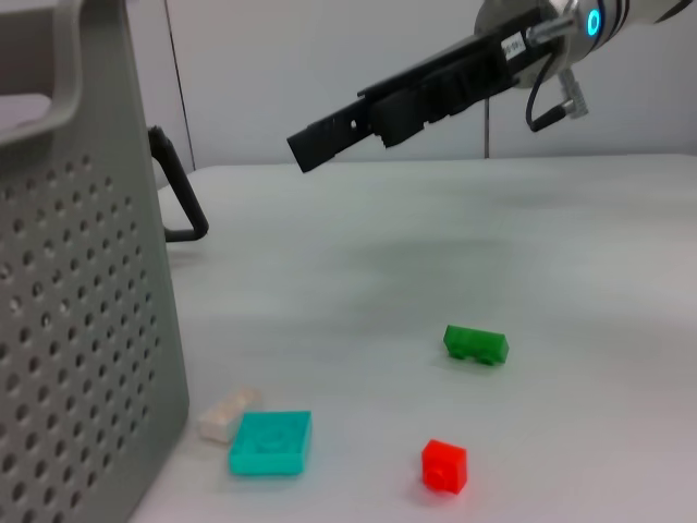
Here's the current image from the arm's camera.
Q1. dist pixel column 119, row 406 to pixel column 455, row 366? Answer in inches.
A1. 7.1 inches

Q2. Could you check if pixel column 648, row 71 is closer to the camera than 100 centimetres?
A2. Yep.

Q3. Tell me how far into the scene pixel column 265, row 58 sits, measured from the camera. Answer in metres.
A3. Looks like 0.838 metres.

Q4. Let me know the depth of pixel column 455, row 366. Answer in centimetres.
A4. It's roughly 35.7 centimetres from the lens.

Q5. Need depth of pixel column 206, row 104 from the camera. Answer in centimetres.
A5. That's 87.6 centimetres.

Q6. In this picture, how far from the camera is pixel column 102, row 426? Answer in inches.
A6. It's about 9.4 inches away.

